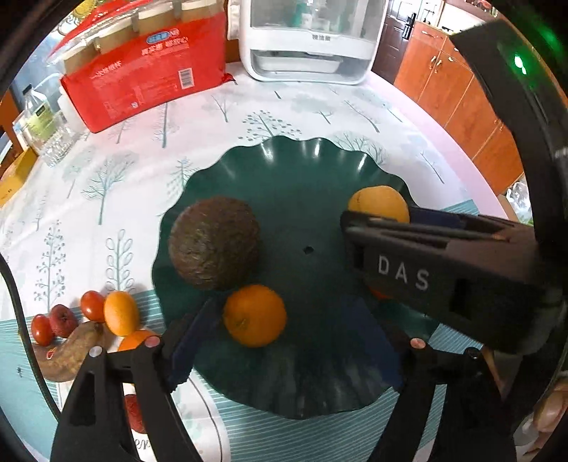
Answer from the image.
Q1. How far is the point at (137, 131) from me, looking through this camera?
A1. 25.2cm

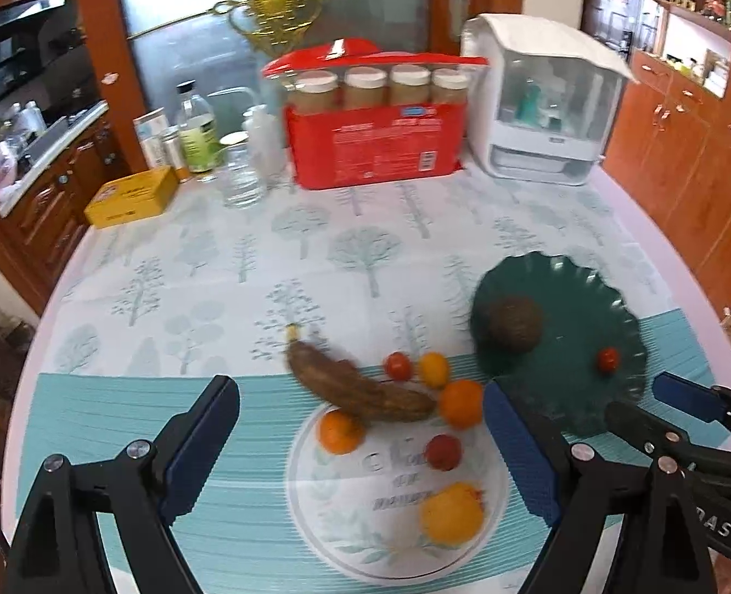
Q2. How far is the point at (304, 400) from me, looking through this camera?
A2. 31.7cm

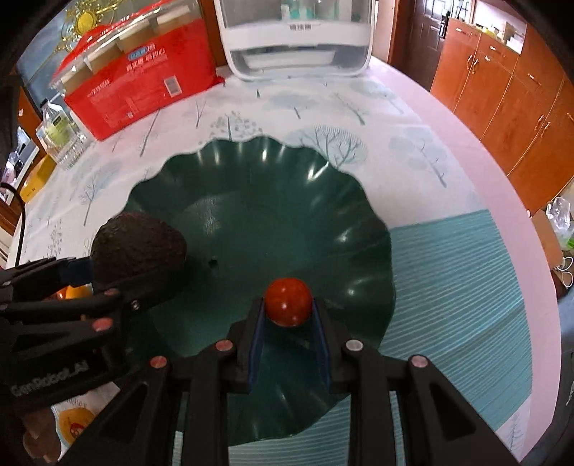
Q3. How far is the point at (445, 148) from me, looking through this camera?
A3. 21.0cm

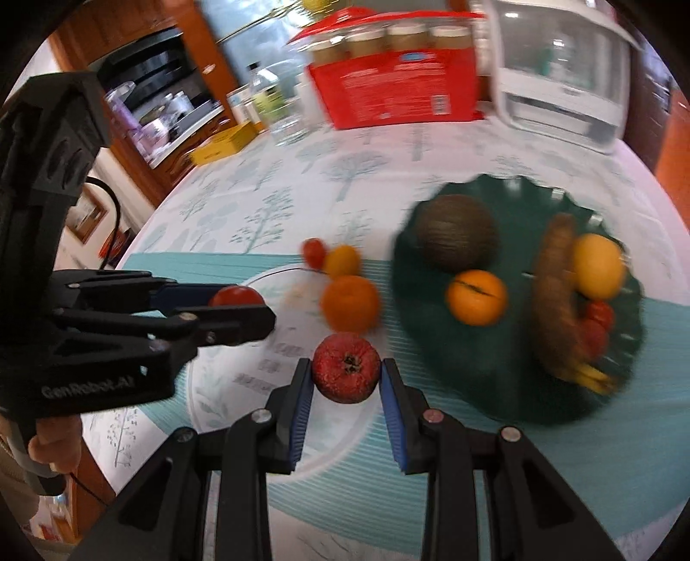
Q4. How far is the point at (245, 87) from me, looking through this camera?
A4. 52.5cm

